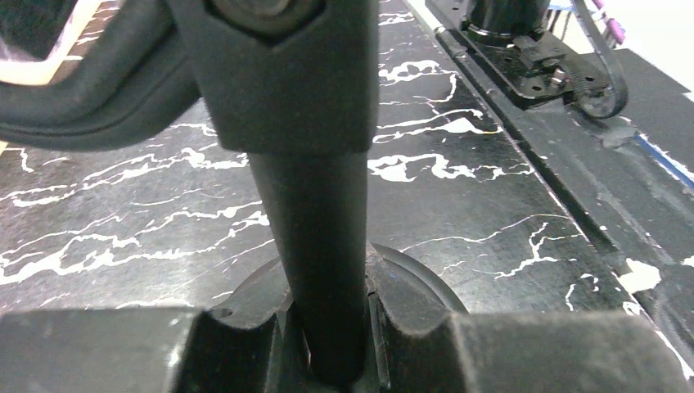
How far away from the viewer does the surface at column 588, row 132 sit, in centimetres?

22.5 centimetres

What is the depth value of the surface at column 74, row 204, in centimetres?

21.3 centimetres

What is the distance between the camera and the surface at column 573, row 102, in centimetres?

24.3 centimetres

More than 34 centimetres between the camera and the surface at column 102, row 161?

No

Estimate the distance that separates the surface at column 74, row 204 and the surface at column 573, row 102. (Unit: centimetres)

33.3 centimetres

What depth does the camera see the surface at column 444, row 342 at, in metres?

0.043 metres

